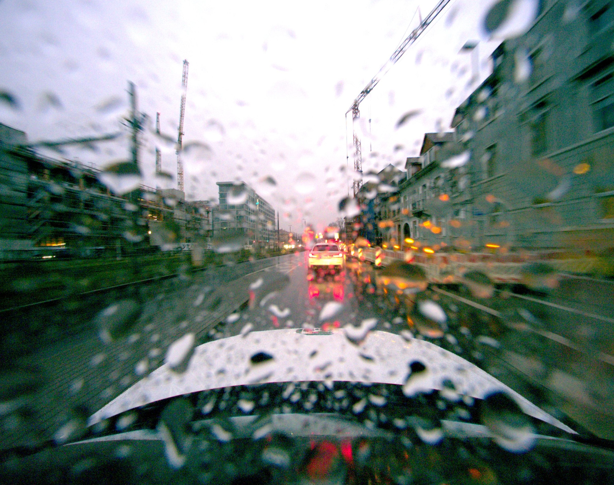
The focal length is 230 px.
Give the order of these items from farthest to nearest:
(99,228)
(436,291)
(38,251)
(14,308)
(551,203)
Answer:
(99,228), (38,251), (551,203), (436,291), (14,308)

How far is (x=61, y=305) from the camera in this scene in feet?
19.5

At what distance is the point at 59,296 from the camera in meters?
6.31

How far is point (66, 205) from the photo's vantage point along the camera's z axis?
4099 cm

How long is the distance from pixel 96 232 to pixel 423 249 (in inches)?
2373

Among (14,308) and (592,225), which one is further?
(592,225)

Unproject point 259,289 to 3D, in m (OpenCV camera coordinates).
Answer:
(-1.52, 1.42, 6.81)

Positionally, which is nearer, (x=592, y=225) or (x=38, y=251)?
(x=592, y=225)

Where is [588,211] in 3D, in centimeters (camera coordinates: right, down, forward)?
(1141, -119, 946)

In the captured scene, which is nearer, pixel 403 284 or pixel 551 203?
pixel 403 284

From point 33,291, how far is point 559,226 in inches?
810

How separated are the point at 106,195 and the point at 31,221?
11.9 metres

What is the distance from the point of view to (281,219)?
3369 centimetres

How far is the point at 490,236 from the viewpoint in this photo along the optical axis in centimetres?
1520

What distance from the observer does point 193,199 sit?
16785 millimetres

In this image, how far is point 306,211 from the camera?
34024 mm

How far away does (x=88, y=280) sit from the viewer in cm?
1008

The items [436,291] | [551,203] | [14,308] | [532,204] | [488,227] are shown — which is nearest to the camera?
[14,308]

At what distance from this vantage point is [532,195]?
1192 centimetres

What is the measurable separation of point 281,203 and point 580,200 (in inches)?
1130

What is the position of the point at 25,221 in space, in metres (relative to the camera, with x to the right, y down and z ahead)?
(-43.44, -2.98, 34.98)

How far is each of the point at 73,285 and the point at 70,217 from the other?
5483 cm

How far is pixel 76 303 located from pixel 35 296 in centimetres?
169
